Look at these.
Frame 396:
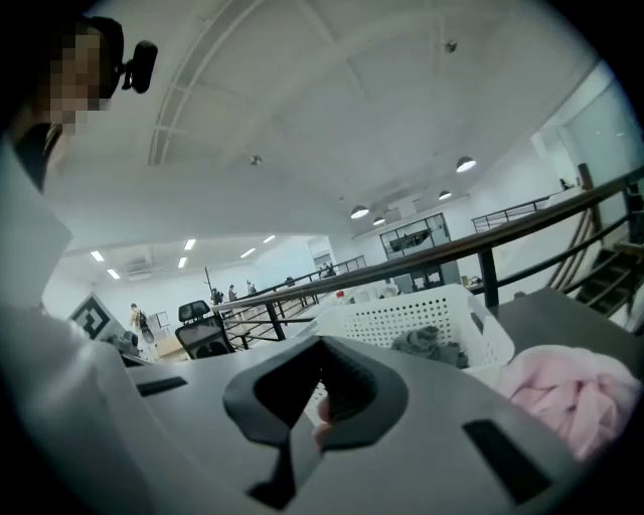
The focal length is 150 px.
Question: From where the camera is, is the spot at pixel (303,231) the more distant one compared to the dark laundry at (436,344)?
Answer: Yes

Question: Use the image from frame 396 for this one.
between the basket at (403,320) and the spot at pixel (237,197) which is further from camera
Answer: The spot at pixel (237,197)

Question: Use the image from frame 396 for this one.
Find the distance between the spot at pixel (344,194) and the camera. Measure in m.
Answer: 4.68 meters

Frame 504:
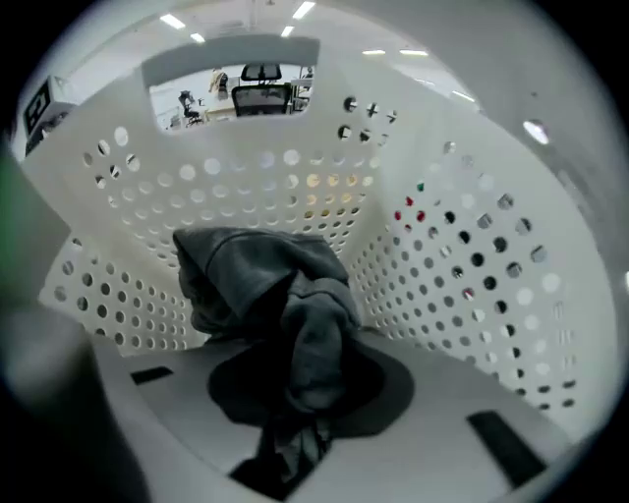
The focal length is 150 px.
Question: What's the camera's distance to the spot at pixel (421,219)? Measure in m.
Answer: 0.10 meters

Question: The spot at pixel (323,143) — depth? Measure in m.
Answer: 0.08 meters

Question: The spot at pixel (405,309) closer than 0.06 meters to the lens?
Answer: No

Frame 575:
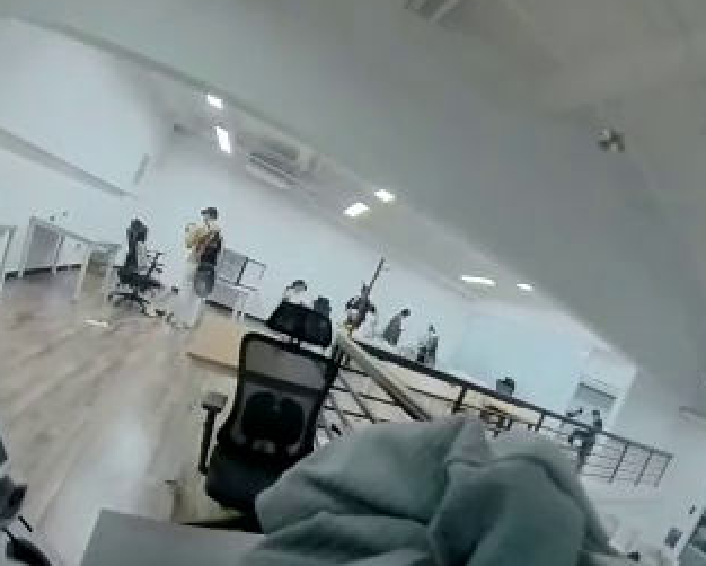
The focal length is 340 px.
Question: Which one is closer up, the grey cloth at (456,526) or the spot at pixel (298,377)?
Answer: The grey cloth at (456,526)

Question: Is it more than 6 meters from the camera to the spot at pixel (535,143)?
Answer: No

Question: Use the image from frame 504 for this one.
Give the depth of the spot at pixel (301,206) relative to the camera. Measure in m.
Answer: 0.11 meters

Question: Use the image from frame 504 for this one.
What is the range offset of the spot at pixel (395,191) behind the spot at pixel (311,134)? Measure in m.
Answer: 0.04 meters

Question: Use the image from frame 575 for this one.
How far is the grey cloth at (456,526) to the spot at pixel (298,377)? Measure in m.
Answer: 1.91 meters

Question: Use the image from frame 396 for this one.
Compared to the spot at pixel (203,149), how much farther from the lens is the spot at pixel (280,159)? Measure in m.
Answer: 0.92 meters

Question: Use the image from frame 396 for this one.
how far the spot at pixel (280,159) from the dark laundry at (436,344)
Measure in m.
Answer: 3.58 meters

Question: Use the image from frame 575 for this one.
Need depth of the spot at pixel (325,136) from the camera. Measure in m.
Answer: 2.64 meters

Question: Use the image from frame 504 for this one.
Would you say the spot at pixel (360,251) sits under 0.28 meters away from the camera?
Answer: Yes

